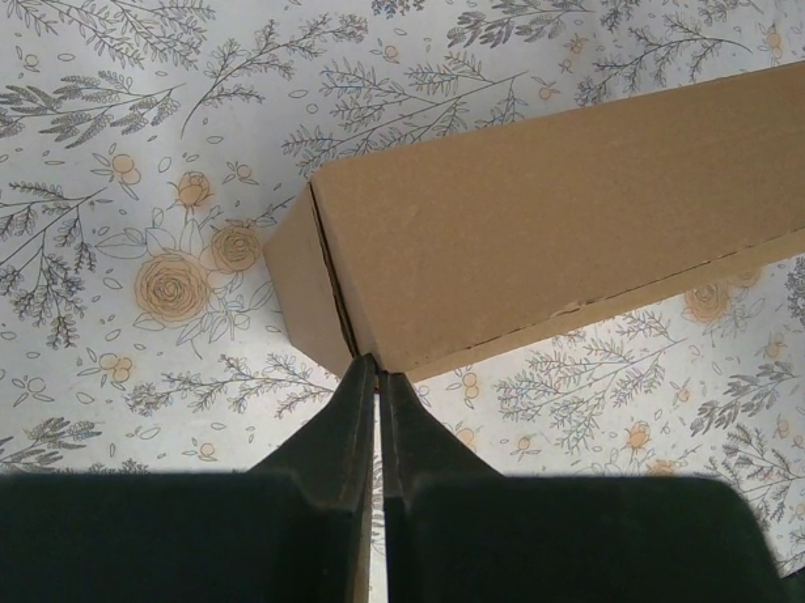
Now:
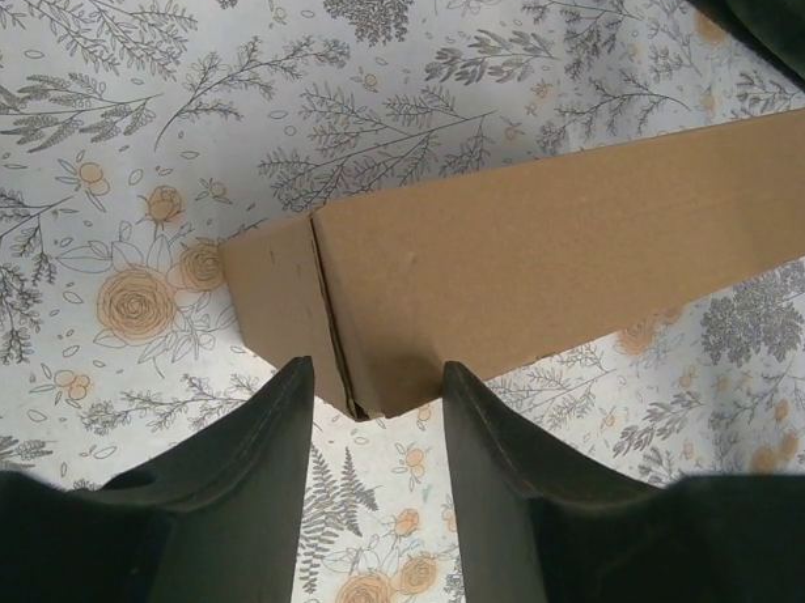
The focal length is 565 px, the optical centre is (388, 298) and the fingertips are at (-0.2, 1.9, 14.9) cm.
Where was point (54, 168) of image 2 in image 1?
[89, 161]
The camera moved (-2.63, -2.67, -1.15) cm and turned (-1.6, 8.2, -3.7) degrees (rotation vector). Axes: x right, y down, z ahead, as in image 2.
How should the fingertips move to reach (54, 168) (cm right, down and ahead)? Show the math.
Same point in image 1: (89, 161)
Lens distortion: small
Corrected for the turn = (89, 161) rotated by (1.6, -8.2, 3.7) degrees = (-15, 107)
Parallax in x = -15 - 54 = -69 px
Pixels from centre = -15 - 388 = -403 px
Depth = (focal length * move right - pixels from centre * move ahead) / parallax = (565 * (-2.63) - (-403) * (-1.15)) / (-69) = (-1485.95 - 463.45) / (-69) = -1949.4 / (-69) = 28.3 cm
Right of the camera: about -17.0 cm
Down from the camera: about -6.6 cm
Offset = (right, down, depth) - fingertips = (-17.0, -6.6, 28.3) - (-0.2, 1.9, 14.9) = (-16.8, -8.5, 13.4) cm
Between the fingers? no
